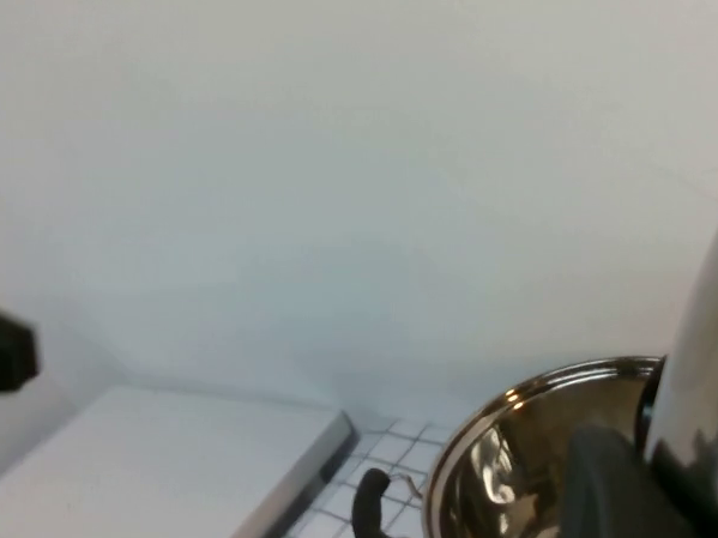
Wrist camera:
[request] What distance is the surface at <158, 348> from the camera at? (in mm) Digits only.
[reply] 1112
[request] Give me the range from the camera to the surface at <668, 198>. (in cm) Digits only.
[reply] 47.7
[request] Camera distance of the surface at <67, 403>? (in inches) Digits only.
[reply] 57.5
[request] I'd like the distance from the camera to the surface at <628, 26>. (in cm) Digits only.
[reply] 43.0
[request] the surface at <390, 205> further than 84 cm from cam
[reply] No.
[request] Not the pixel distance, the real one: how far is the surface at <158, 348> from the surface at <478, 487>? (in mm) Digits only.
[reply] 681
